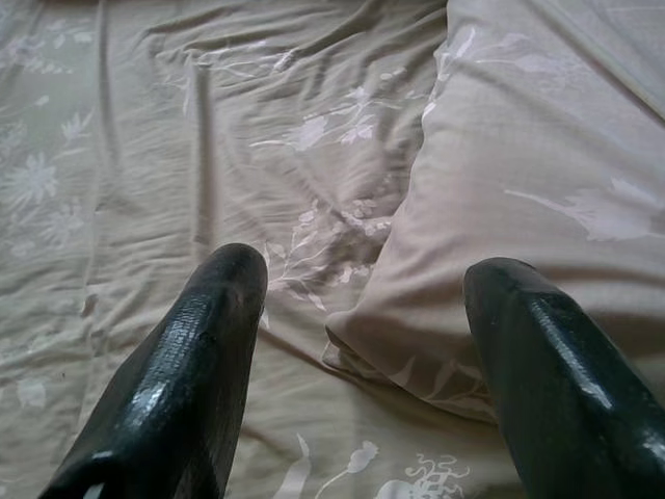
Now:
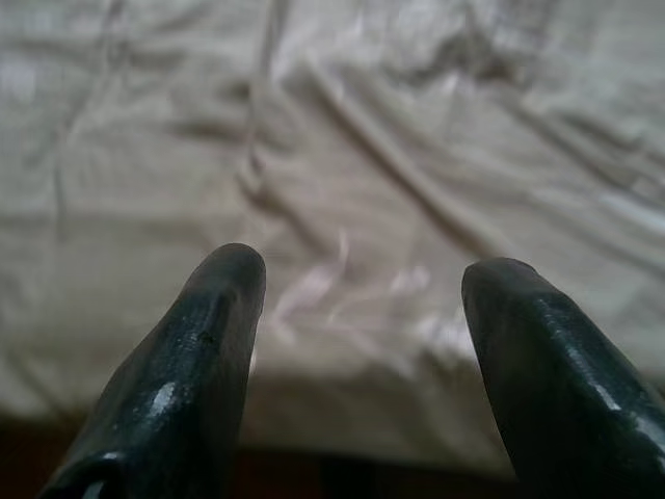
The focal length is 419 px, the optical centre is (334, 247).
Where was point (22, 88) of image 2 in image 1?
[36, 400]
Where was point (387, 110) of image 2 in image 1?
[304, 319]
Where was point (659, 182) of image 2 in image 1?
hidden
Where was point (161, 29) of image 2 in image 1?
[125, 312]
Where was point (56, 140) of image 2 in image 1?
[70, 434]
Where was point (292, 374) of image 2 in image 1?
out of view
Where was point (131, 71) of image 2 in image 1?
[111, 355]
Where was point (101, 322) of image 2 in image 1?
out of view
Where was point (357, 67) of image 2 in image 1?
[273, 291]
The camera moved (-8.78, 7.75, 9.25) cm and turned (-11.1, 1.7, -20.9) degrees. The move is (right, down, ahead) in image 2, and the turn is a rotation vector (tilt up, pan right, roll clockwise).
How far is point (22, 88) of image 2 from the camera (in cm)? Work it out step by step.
Same point in image 1: (36, 400)
Lens distortion: small
With the camera's turn undone = (36, 400) rotated by (11.1, -1.7, 20.9) degrees = (4, 201)
Shift in y = 201 - 88 = 113 px
Pixels from centre = 201 - 247 = -46 px
Depth = (focal length × move down - pixels from centre × move ahead) / shift = (419 × 7.75 - (-46) × 9.25) / 113 = (3247.25 - (-425.5)) / 113 = 3672.75 / 113 = 32.5 cm
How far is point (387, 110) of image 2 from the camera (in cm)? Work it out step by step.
Same point in image 1: (304, 319)
Lens distortion: small
With the camera's turn undone = (304, 319) rotated by (11.1, -1.7, 20.9) degrees = (283, 221)
Shift in y = 221 - 110 = 111 px
Pixels from centre = 221 - 247 = -26 px
Depth = (focal length × move down - pixels from centre × move ahead) / shift = (419 × 7.75 - (-26) × 9.25) / 111 = (3247.25 - (-240.5)) / 111 = 3487.75 / 111 = 31.4 cm
